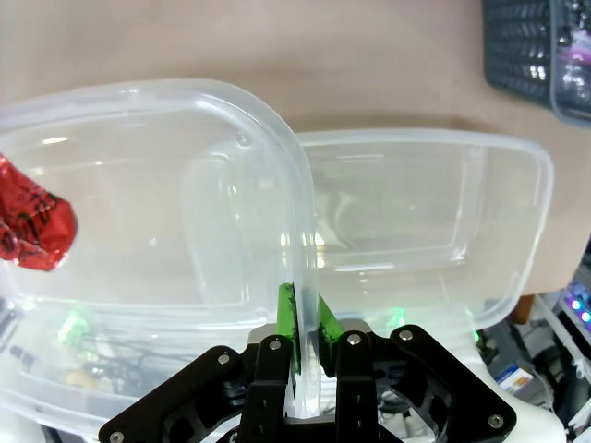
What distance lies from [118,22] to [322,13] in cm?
20.4

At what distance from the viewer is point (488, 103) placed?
0.997 feet

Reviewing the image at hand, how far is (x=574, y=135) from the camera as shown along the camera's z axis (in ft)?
1.028

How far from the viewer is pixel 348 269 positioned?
1.302ft

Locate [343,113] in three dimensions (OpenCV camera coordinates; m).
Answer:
(0.047, -0.111, 0.313)

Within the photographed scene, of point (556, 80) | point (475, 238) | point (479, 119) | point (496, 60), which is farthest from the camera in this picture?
point (475, 238)

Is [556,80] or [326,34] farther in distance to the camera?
[326,34]

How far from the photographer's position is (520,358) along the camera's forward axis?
1289 mm

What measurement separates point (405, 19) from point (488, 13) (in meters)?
0.094

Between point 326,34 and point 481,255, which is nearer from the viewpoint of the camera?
point 326,34

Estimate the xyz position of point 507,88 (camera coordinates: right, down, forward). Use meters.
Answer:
(0.203, -0.135, 0.257)

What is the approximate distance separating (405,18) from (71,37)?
0.347 metres

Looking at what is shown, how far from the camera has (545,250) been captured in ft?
1.290

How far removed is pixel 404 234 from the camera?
376mm

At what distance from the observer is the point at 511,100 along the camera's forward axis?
0.984 ft

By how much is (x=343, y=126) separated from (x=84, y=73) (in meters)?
0.283

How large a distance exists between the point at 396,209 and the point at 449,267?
117mm

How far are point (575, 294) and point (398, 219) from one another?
201.7 centimetres

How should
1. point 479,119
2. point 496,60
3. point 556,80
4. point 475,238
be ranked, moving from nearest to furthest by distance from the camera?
point 556,80
point 496,60
point 479,119
point 475,238

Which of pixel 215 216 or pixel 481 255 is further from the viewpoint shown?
pixel 481 255

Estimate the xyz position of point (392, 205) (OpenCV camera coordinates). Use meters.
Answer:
(0.107, -0.025, 0.358)

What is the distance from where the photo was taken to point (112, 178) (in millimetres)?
304

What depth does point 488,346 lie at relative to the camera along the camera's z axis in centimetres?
147.0
